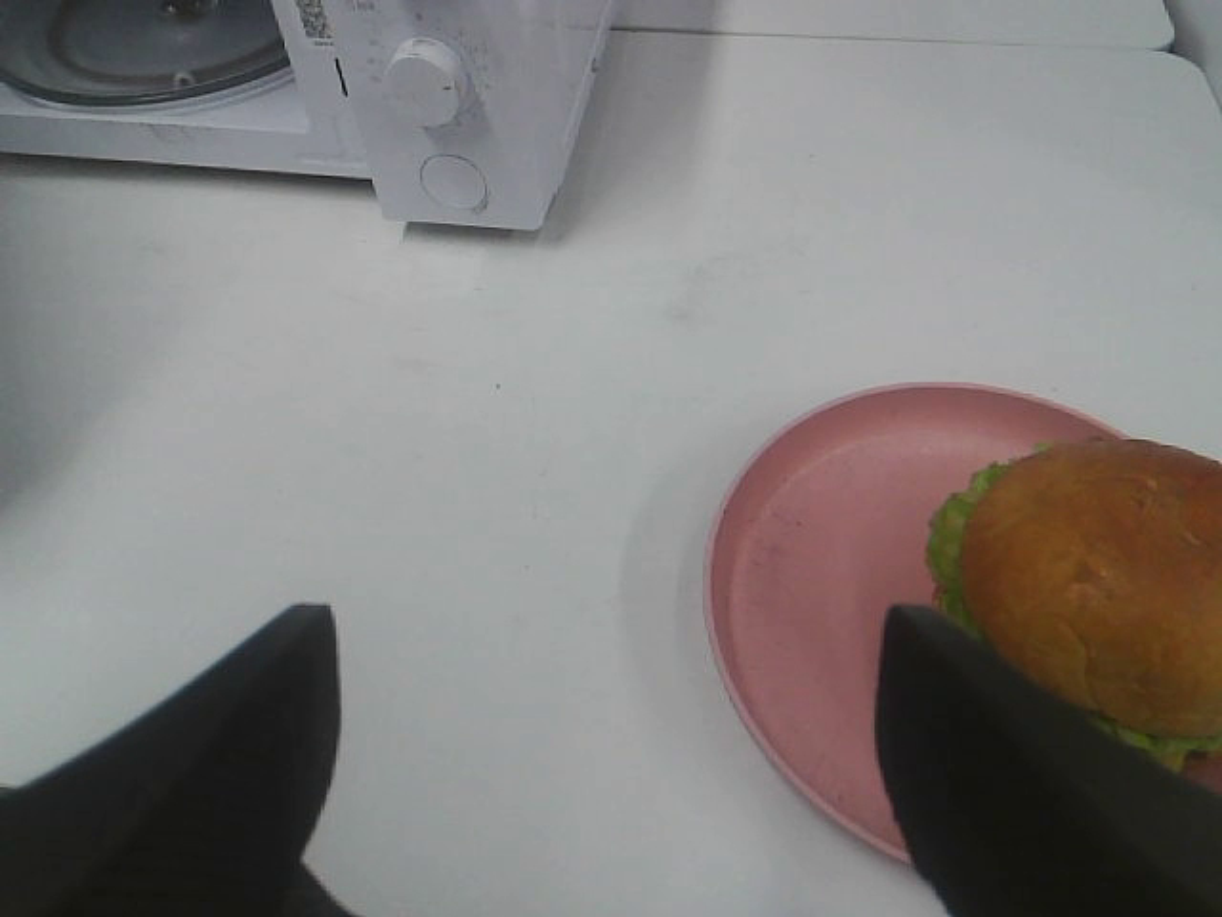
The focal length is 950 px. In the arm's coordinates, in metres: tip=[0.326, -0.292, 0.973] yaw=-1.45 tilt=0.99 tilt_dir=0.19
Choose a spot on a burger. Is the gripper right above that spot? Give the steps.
Burger: pixel (1098, 583)
Going straight down, the gripper lands: below the picture
Gap right in the picture ≈ 0.122 m
Gap up in the picture ≈ 0.071 m
Picture right, in the arm's axes = (cos(yaw), sin(yaw)) = (cos(-1.45), sin(-1.45)) = (0.121, -0.993)
Picture up, in the arm's axes = (-sin(yaw), cos(yaw)) = (0.993, 0.121)
Move = gap right × picture right + gap up × picture up = 0.122 × (0.121, -0.993) + 0.071 × (0.993, 0.121) = (0.085, -0.113) m
Goal = tip + move = (0.326, -0.292) + (0.085, -0.113) = (0.411, -0.405) m
Length of the move = √(0.085² + (-0.113)²) = 0.141 m
Lined up (within 0.02 m)? 0.141 ≥ 0.02, so no
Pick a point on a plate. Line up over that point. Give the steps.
Plate: pixel (821, 554)
Going straight down, the gripper lands: below the picture
Gap right in the picture ≈ 0.070 m
Gap up in the picture ≈ 0.142 m
Picture right, in the arm's axes = (cos(yaw), sin(yaw)) = (cos(-1.45), sin(-1.45)) = (0.121, -0.993)
Picture up, in the arm's axes = (-sin(yaw), cos(yaw)) = (0.993, 0.121)
Move = gap right × picture right + gap up × picture up = 0.070 × (0.121, -0.993) + 0.142 × (0.993, 0.121) = (0.149, -0.052) m
Goal = tip + move = (0.326, -0.292) + (0.149, -0.052) = (0.475, -0.344) m
Length of the move = √(0.149² + (-0.052)²) = 0.158 m
Lined up before the move (within 0.02 m)? 0.158 ≥ 0.02, so no
